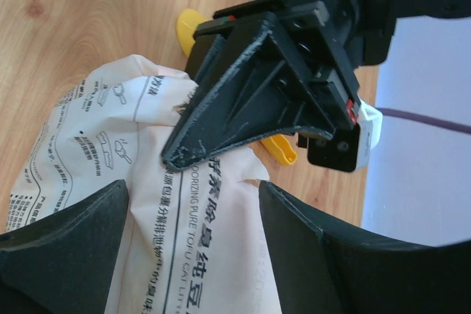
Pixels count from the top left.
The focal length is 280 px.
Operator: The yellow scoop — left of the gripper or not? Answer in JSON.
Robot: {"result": false}
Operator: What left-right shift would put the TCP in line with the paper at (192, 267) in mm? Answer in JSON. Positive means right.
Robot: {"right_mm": 5}
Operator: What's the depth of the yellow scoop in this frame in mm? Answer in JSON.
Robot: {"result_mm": 366}
